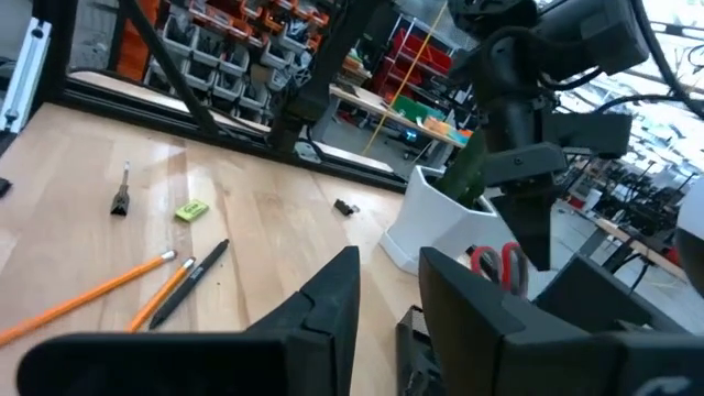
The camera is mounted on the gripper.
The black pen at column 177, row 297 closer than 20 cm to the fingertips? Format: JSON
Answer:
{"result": false}
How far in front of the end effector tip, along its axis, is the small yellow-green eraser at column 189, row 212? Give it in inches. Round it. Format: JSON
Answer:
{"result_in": 12}
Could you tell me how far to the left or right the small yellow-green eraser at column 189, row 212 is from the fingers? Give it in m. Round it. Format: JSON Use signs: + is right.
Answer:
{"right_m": -0.21}
